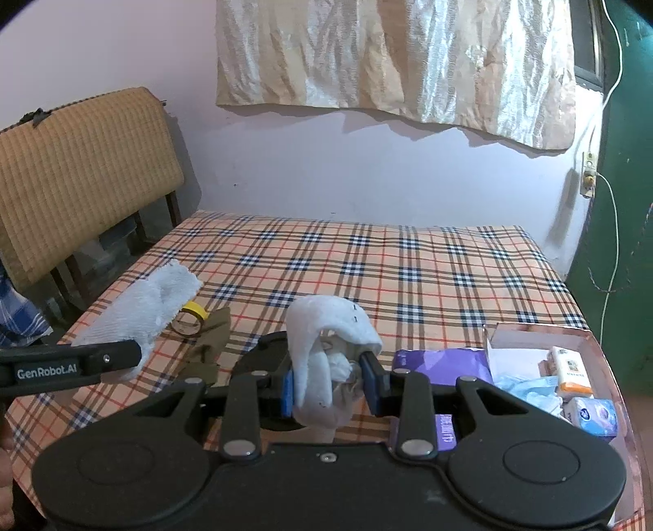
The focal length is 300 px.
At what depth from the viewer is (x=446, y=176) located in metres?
0.95

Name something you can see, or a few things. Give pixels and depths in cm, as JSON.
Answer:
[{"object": "tray", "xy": [588, 341], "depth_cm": 31.5}, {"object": "purple pack", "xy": [443, 362], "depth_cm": 26.3}]

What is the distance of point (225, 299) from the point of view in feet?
1.54

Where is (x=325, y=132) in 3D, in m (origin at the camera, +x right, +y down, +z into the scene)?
(-0.012, -0.535, 0.966)

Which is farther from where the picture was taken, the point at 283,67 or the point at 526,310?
the point at 283,67

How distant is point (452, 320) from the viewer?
41.7 centimetres

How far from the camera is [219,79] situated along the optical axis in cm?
86.8

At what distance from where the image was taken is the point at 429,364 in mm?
262

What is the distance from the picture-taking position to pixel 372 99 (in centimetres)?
83.1

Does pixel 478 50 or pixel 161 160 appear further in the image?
pixel 161 160

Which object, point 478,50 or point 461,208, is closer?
point 478,50

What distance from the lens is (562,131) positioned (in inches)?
28.03

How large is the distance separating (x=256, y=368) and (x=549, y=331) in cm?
37.9

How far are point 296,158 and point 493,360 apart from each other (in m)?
0.96

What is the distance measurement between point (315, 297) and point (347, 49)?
98.8 centimetres

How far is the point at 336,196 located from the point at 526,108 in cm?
77.3

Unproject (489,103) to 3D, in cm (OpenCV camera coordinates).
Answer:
(51.7, -59.1, 75.2)

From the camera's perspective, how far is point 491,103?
2.455 feet
